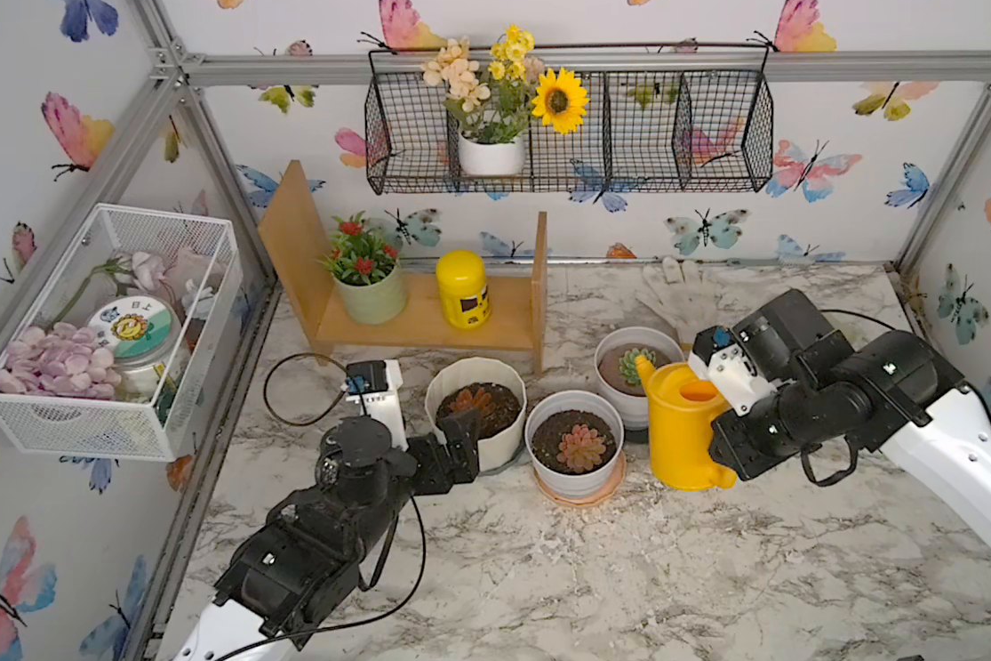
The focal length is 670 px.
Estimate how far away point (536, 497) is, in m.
0.949
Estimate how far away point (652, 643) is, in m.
0.828
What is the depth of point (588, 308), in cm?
117.4
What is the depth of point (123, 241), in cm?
78.8
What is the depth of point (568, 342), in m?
1.133
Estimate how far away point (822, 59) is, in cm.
94.6
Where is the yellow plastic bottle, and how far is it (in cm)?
(463, 284), 97.7 cm
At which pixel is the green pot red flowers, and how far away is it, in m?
(370, 285), 0.971 m
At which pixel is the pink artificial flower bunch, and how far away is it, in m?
(47, 359), 0.595 m
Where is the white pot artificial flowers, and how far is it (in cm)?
(491, 101), 87.8 cm
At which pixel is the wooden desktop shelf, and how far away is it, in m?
(300, 250), 0.984 m
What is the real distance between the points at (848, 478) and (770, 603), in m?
0.385
